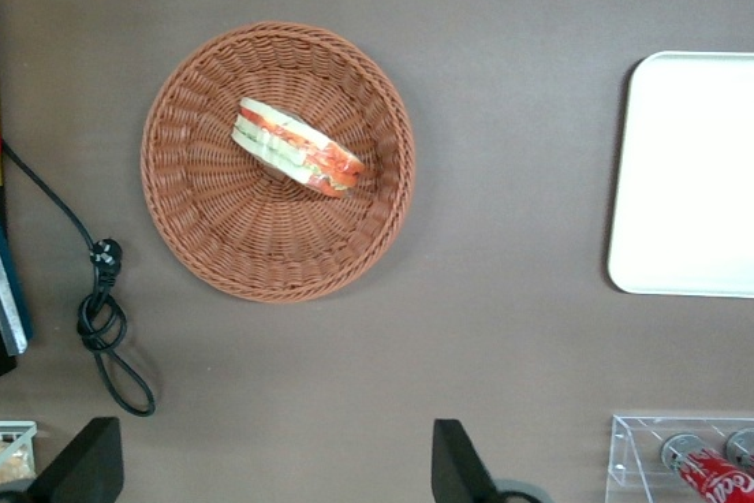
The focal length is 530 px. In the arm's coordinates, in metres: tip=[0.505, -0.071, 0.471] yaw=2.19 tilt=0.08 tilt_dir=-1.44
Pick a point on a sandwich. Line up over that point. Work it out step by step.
Sandwich: pixel (297, 148)
Spot straight below the gripper: (334, 252)
Gap right in the picture ≈ -0.029 m
Gap up in the picture ≈ 0.109 m
Picture right, in the arm's axes = (cos(yaw), sin(yaw)) = (cos(2.19), sin(2.19)) = (-0.580, 0.814)
Picture up, in the arm's axes = (-sin(yaw), cos(yaw)) = (-0.814, -0.580)
Move = gap right × picture right + gap up × picture up = -0.029 × (-0.580, 0.814) + 0.109 × (-0.814, -0.580) = (-0.072, -0.087) m
Goal = tip + move = (0.505, -0.071) + (-0.072, -0.087) = (0.433, -0.158) m
Distance to move = √((-0.072)² + (-0.087)²) = 0.113 m
Lined up to begin with (within 0.02 m)? 0.113 ≥ 0.02, so no
